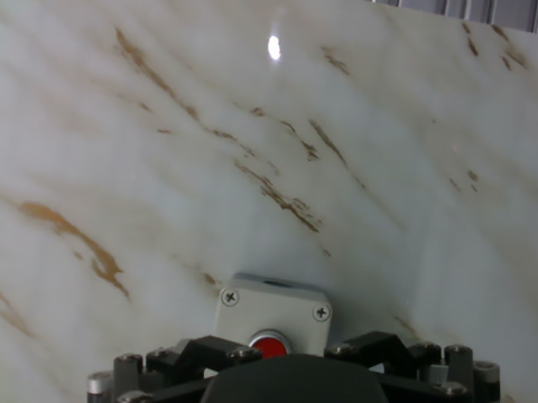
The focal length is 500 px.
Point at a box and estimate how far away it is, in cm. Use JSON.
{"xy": [276, 305], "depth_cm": 32.1}
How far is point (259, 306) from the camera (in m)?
0.321
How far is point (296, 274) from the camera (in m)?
0.405
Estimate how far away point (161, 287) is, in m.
0.399
